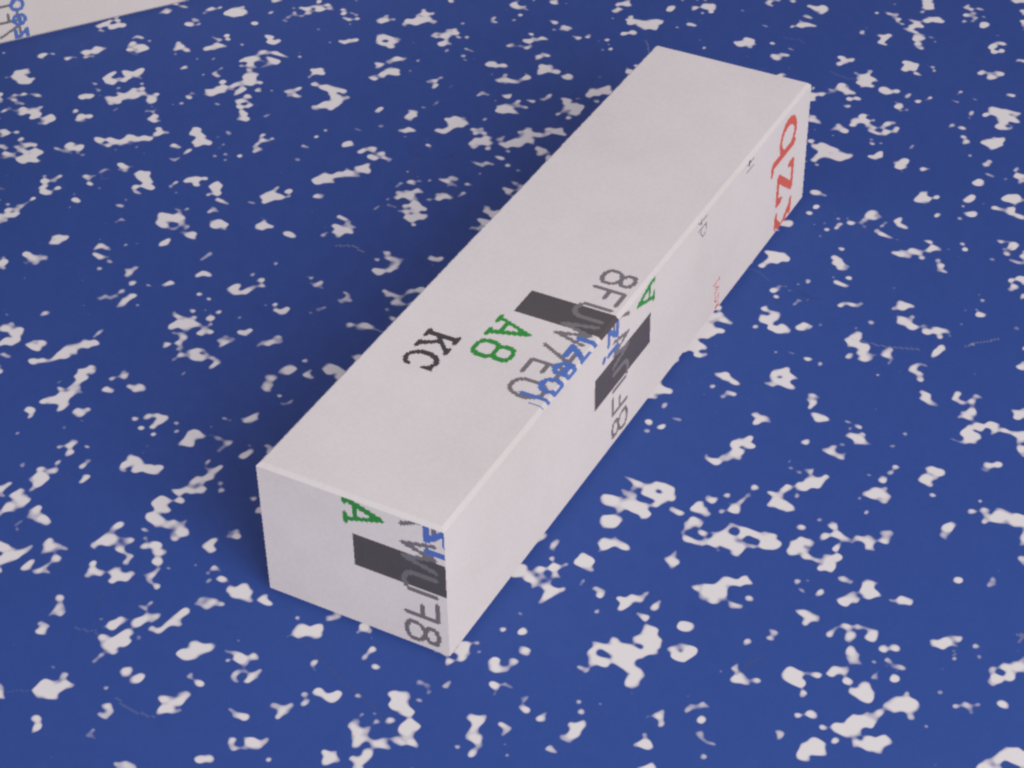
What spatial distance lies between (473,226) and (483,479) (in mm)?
141

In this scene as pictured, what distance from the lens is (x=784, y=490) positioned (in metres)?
0.462

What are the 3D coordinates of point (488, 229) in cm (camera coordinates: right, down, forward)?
(-0.5, -3.5, 48.0)

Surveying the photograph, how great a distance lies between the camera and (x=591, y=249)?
0.473m

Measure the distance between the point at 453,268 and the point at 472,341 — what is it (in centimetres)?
2.7

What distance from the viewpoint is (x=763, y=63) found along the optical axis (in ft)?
1.979

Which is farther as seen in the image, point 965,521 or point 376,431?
point 965,521

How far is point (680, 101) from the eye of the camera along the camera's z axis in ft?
1.711

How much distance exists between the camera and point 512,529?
0.434 meters

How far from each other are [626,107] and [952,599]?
15.3 centimetres

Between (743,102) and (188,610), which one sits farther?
(743,102)

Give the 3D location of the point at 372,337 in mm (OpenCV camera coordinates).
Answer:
(-33, -11, 506)

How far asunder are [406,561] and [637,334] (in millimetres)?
85

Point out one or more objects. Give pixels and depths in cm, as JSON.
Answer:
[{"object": "box", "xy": [531, 351], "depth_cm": 44.5}]

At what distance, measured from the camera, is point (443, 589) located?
1.353ft

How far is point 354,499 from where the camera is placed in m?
0.410

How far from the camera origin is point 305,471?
416 millimetres
